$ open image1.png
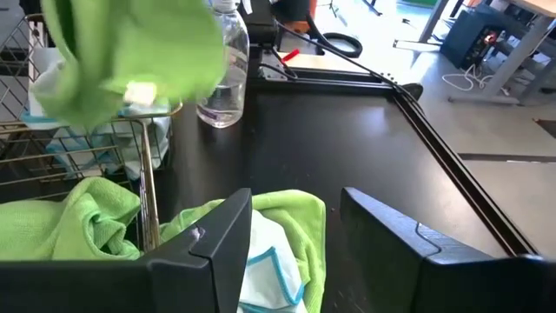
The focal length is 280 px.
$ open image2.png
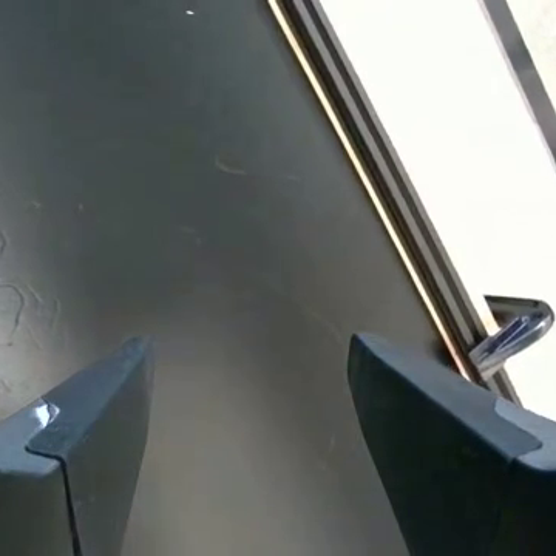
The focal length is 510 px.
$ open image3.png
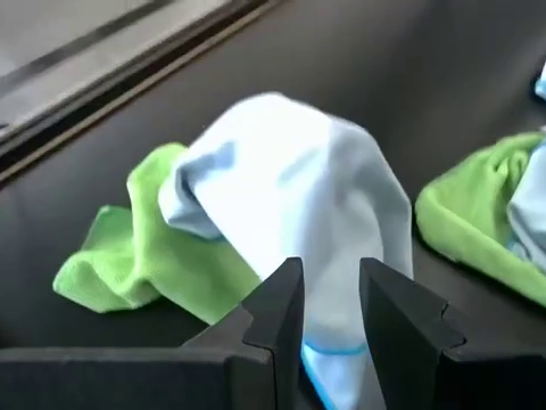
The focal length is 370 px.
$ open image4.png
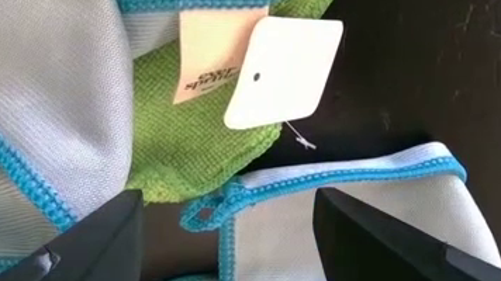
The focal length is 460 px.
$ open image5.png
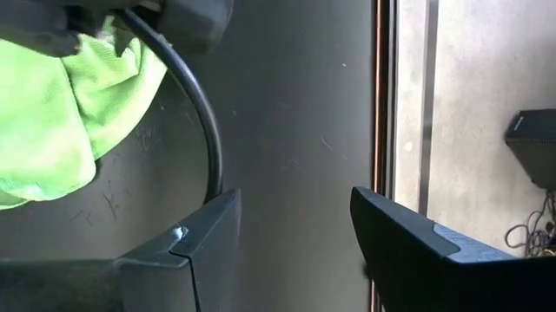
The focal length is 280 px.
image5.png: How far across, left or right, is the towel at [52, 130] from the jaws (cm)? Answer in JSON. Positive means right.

{"right_cm": -21.5}

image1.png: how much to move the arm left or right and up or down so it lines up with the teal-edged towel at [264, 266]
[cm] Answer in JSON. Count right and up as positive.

{"right_cm": -2.4, "up_cm": -15.6}

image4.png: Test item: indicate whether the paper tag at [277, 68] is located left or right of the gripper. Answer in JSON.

{"result": "right"}

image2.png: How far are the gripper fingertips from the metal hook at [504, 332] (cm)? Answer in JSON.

{"result_cm": 33.4}

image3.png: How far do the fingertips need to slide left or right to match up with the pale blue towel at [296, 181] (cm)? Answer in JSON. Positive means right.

{"right_cm": -1.2}

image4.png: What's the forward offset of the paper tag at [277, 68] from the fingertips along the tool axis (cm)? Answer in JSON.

{"result_cm": 4.2}

